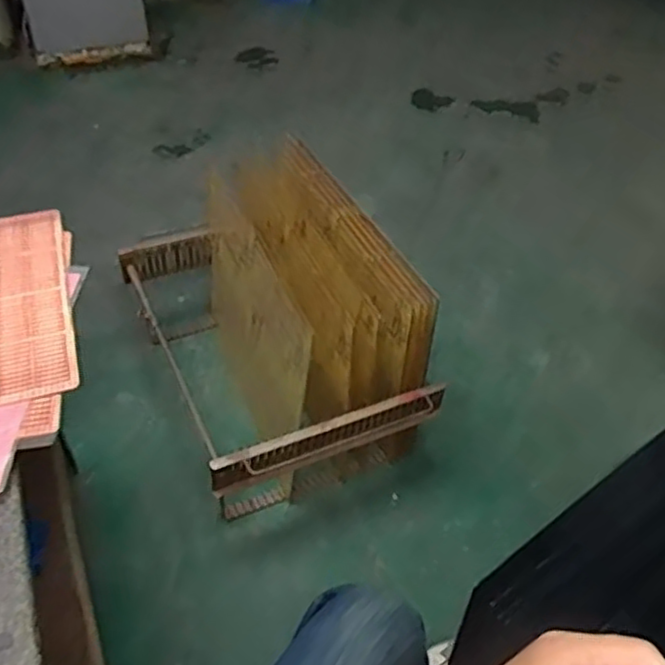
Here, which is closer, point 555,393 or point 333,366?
point 333,366

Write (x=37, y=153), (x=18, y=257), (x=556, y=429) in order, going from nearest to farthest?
(x=18, y=257)
(x=556, y=429)
(x=37, y=153)

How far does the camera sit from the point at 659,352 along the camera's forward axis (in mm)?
1502

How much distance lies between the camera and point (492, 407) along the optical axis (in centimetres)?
138.4

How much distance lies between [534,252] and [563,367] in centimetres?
35.4

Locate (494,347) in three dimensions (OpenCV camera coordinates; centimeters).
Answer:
(34.1, 3.2, 146.4)

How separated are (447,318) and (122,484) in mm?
725

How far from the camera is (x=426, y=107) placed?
2097 mm

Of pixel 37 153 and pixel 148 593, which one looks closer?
pixel 148 593

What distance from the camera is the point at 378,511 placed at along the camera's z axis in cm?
119.3

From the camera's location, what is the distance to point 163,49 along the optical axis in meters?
2.226

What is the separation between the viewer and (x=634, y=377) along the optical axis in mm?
1430

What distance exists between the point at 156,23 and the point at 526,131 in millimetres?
1237

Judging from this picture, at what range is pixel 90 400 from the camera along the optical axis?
1.355m

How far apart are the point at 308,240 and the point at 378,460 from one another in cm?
41.6

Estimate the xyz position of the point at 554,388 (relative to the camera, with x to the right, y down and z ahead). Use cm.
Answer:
(45.0, 11.4, 141.1)

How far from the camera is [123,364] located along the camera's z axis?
4.655ft

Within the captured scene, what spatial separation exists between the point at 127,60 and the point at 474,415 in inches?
61.25

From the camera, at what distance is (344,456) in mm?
1242

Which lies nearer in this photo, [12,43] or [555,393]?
[555,393]

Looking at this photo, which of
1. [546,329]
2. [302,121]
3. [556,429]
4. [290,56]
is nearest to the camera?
[556,429]

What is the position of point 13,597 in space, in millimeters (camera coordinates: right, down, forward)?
(-267, 222, 588)

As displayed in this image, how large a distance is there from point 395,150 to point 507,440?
100.4 cm
